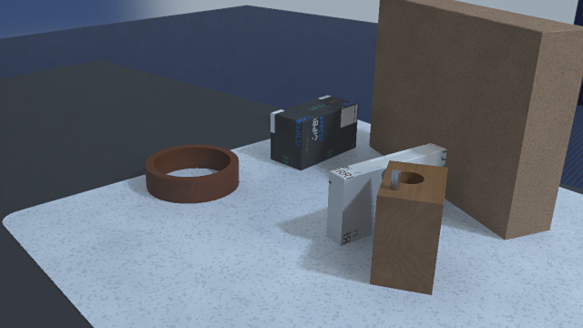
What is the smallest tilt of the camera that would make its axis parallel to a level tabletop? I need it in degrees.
23
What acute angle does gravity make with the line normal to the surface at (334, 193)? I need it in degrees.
90
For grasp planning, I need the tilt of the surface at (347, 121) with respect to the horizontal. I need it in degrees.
90
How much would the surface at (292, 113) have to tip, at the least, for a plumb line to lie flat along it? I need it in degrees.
89
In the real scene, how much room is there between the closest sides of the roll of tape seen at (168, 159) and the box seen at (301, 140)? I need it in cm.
5.4
